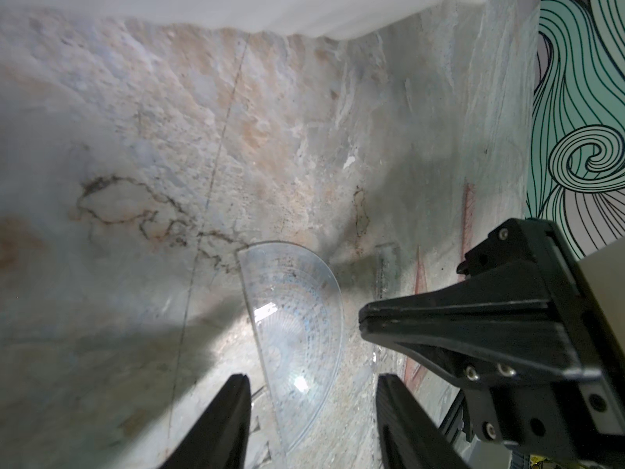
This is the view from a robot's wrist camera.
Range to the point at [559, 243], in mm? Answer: 136 mm
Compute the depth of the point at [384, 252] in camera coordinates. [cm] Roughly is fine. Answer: 18 cm
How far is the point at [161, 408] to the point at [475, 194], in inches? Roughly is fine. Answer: 13 in
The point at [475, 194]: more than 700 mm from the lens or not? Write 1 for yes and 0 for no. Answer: 0
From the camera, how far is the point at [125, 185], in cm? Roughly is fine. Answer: 8 cm
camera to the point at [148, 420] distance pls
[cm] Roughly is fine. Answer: 9 cm
